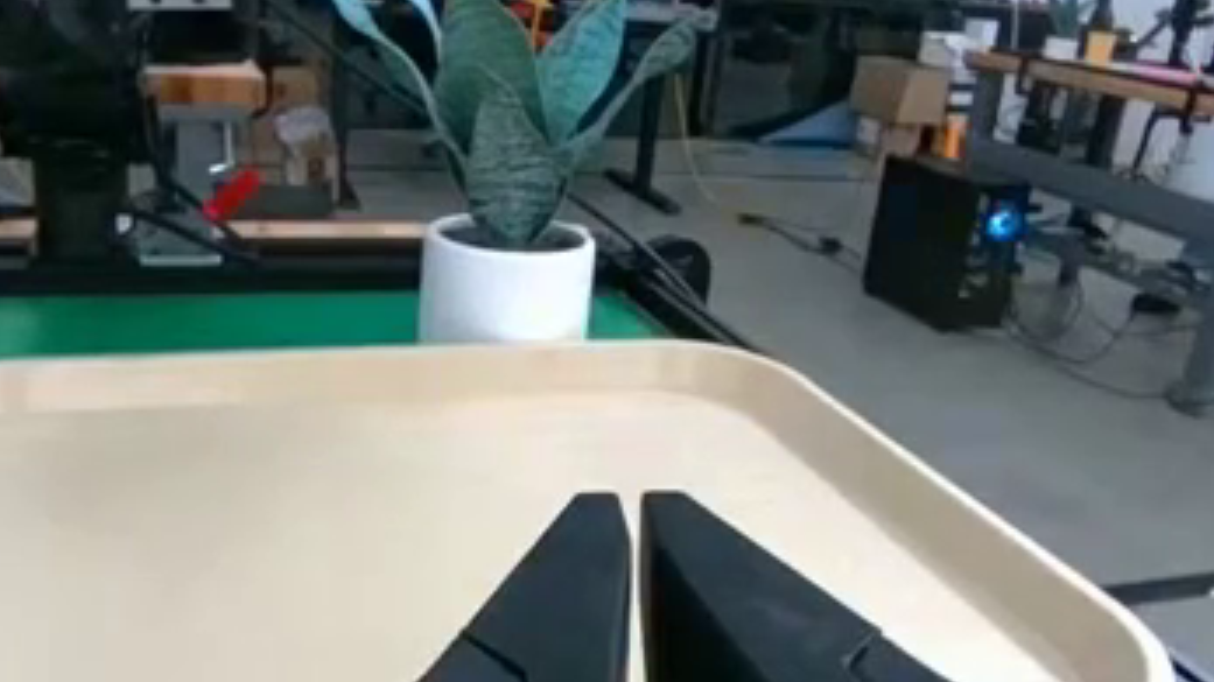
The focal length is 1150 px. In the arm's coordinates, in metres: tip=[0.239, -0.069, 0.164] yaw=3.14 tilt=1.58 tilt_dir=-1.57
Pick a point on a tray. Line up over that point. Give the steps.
Tray: pixel (145, 557)
Going straight down, the gripper lands: below the image
Offset right in the image ≈ -0.145 m
Offset up in the image ≈ 0.289 m
Image right, in the arm's axes = (cos(yaw), sin(yaw)) = (cos(3.14), sin(3.14)) = (-1.000, 0.002)
Image up, in the arm's axes = (-sin(yaw), cos(yaw)) = (-0.002, -1.000)
Move = offset right × image right + offset up × image up = -0.145 × (-1.000, 0.002) + 0.289 × (-0.002, -1.000) = (0.144, -0.289) m
New position = tip + move = (0.239, -0.069) + (0.144, -0.289) = (0.383, -0.358) m
Length of the move = √(0.144² + (-0.289)²) = 0.323 m
Lined up already (within 0.02 m)? 0.323 ≥ 0.02, so no
